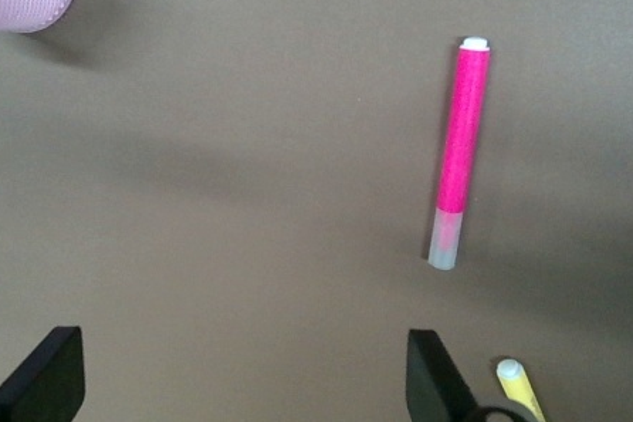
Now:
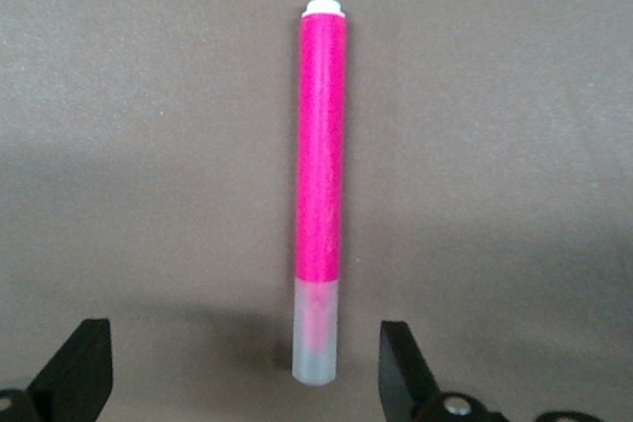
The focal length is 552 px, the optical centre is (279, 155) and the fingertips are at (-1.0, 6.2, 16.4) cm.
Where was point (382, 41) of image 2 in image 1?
[512, 63]
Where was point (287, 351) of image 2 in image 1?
[425, 248]
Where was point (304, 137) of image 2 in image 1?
[453, 126]
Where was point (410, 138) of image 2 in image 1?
[522, 128]
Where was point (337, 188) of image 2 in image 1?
[470, 158]
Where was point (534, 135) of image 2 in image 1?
[601, 127]
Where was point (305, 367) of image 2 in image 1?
[437, 258]
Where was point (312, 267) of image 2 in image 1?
[449, 204]
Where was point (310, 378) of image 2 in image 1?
[438, 265]
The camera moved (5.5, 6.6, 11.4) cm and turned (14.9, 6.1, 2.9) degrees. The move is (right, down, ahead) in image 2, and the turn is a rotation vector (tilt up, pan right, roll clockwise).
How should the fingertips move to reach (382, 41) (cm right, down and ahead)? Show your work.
Match in image 1: (512, 63)
Lens distortion: small
With the camera's turn undone = (512, 63) rotated by (-14.9, -6.1, -2.9) degrees = (442, 199)
Disparity in y = 199 - 41 = 158 px
Pixels from centre = 199 - 155 = 44 px
Depth = (focal length * move down - pixels from centre * move ahead) / disparity = (552 * 6.6 - 44 * 11.4) / 158 = (3643.2 - 501.6) / 158 = 3141.6 / 158 = 19.9 cm
Right of the camera = (x - centre x) * depth / focal length = (382 - 279) * 19.9 / 552 = 3.7 cm
Down from the camera = (y - centre y) * depth / focal length = (41 - 155) * 19.9 / 552 = -4.1 cm
Offset = (right, down, depth) - fingertips = (3.7, -4.1, 19.9) - (-1.0, 6.2, 16.4) = (4.7, -10.3, 3.5) cm
Between the fingers? no
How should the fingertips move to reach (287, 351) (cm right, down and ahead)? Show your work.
Match in image 1: (425, 248)
Lens distortion: small
With the camera's turn undone = (425, 248) rotated by (-14.9, -6.1, -2.9) degrees = (381, 395)
Disparity in x = 381 - 287 = 94 px
Pixels from centre = 381 - 279 = 102 px
Depth = (focal length * move right - pixels from centre * move ahead) / disparity = (552 * 5.5 - 102 * 11.4) / 94 = (3036 - 1162.8) / 94 = 1873.2 / 94 = 19.9 cm
Right of the camera = (x - centre x) * depth / focal length = (287 - 279) * 19.9 / 552 = 0.3 cm
Down from the camera = (y - centre y) * depth / focal length = (351 - 155) * 19.9 / 552 = 7.1 cm
Offset = (right, down, depth) - fingertips = (0.3, 7.1, 19.9) - (-1.0, 6.2, 16.4) = (1.3, 0.9, 3.5) cm
Between the fingers? no
